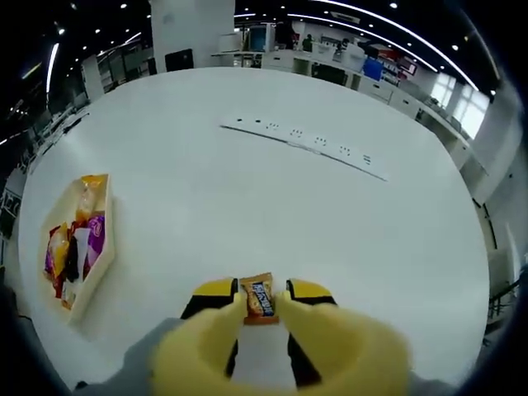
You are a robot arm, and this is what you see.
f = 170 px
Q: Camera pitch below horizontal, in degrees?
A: 52
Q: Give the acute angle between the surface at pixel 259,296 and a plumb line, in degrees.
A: 87
